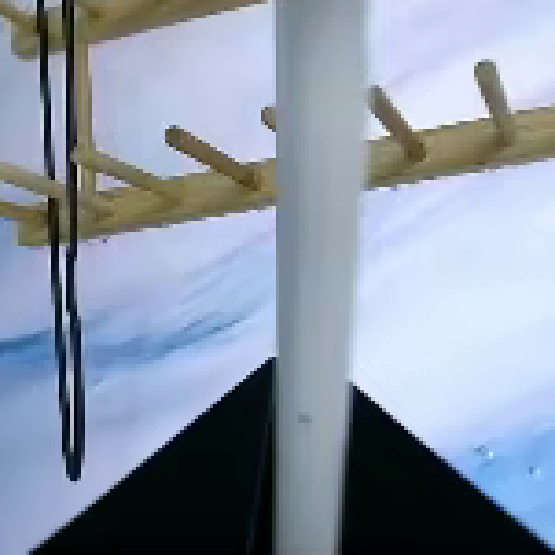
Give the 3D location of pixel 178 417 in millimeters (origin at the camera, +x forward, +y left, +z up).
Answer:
(426, 48, -67)

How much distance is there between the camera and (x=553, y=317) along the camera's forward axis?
1.219ft

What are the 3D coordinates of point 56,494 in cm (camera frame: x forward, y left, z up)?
(44.7, 11.2, -11.0)

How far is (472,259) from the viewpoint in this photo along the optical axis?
1.269ft

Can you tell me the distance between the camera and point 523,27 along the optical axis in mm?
392

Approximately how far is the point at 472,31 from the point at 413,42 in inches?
1.06

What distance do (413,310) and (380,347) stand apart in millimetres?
22

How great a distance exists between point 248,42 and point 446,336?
17.7cm

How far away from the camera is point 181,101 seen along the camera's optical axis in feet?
1.474

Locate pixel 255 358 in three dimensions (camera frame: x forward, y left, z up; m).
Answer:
(0.417, 0.010, -0.038)

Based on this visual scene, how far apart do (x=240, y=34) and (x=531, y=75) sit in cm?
14.4

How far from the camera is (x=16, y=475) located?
457 mm

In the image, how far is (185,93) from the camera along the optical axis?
44.9 centimetres

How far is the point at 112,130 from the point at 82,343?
11.3 cm

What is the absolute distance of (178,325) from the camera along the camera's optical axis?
0.433 metres

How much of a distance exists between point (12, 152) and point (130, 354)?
5.38 inches

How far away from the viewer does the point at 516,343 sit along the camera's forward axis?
376mm

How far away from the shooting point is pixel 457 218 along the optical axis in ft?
1.282
